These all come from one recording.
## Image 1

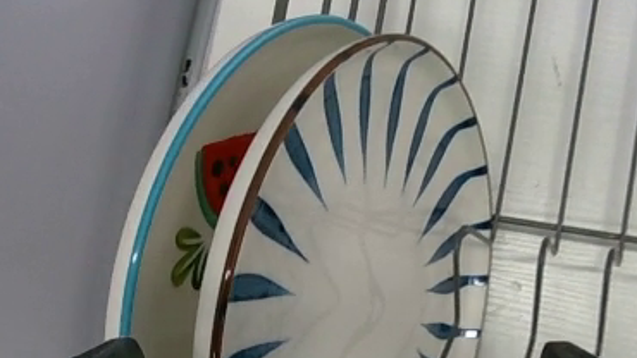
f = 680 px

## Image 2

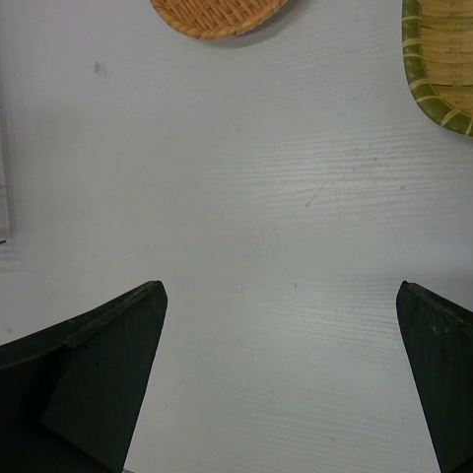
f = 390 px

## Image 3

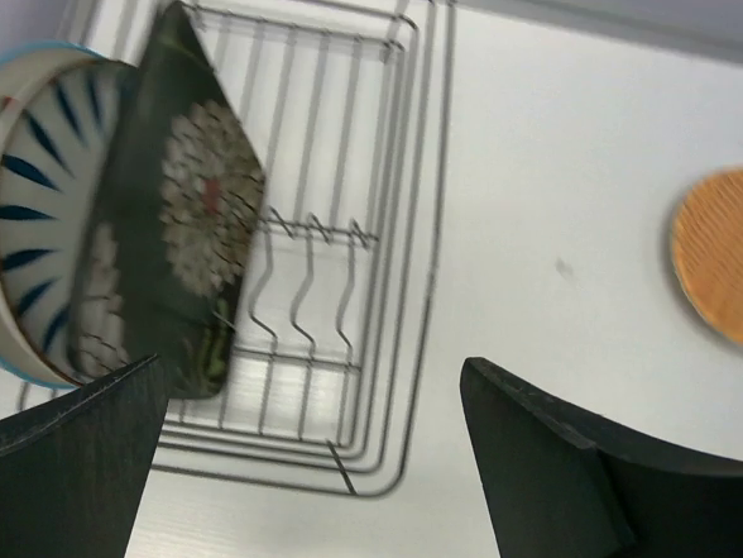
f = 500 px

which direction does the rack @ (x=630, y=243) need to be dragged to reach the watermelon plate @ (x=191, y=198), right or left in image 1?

left

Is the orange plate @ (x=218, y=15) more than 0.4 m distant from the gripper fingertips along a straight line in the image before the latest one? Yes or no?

no

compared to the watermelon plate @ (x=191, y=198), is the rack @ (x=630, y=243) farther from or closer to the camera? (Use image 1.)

farther

